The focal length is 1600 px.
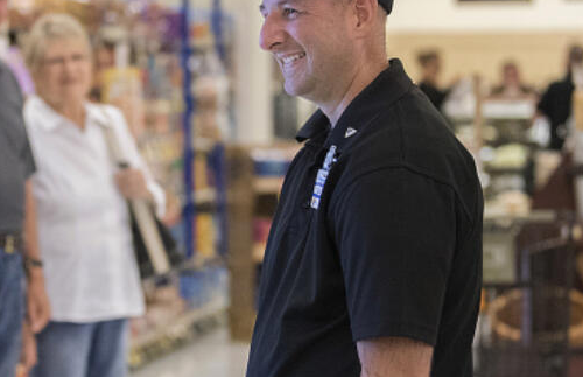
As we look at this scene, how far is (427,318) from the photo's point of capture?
2.03 meters

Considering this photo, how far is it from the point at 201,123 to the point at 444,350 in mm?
9655

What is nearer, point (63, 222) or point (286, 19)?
point (286, 19)

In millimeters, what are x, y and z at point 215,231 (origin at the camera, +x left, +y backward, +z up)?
(580, -12140, -327)

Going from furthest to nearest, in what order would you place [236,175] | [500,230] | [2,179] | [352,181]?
[236,175] → [500,230] → [2,179] → [352,181]

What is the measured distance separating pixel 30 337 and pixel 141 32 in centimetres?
571

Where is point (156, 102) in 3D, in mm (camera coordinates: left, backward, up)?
(891, -10584, 571)

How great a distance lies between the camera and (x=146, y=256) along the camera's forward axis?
509cm

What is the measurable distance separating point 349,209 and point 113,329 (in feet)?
9.70

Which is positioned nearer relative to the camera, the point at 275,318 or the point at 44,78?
the point at 275,318

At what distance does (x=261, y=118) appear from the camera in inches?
671

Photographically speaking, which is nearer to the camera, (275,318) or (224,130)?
(275,318)

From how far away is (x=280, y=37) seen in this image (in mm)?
2236

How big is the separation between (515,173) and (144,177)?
7.28 m

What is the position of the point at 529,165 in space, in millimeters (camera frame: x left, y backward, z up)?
(-1798, -12243, 173)

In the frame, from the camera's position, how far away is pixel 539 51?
18.8 m

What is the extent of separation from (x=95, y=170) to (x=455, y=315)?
2.92 metres

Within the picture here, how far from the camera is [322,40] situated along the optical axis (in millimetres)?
2210

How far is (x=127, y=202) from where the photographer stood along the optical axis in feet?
16.6

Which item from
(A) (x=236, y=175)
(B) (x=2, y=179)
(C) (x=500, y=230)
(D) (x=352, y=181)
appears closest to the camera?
(D) (x=352, y=181)

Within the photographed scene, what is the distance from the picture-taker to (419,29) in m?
19.1

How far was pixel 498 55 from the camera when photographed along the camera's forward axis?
62.1 ft

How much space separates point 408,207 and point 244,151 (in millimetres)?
9286
